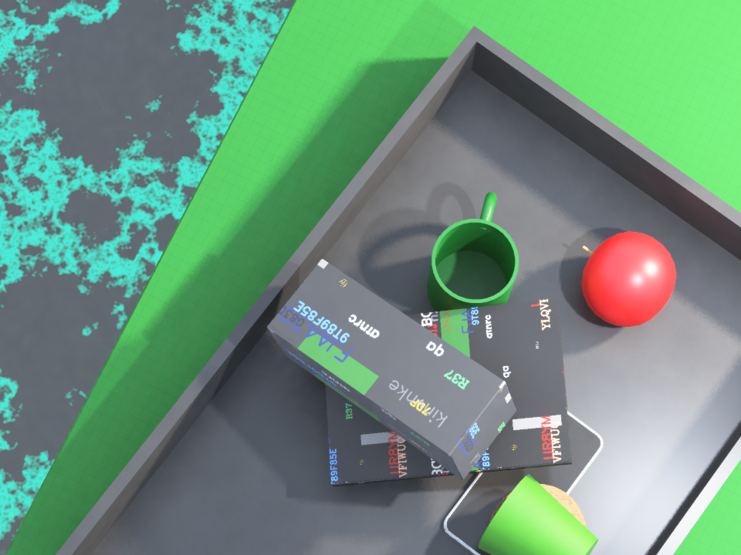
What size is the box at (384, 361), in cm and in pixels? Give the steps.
Physical size ~ 20.1 cm
Edges: (291, 295), (494, 438)
Size in the image = sqrt((494 - 291)**2 + (438 - 295)**2) = 248 px
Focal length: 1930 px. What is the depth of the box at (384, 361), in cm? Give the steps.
Distance from the camera = focal length * physical size / size in the image = 1930 * 20.1 / 248 = 156.4 cm
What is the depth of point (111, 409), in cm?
166.6
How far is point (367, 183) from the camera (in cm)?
165.2
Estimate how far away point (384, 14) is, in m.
1.758
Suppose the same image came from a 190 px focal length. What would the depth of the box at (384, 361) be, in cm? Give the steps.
Distance from the camera = focal length * physical size / size in the image = 190 * 20.1 / 248 = 15.4 cm
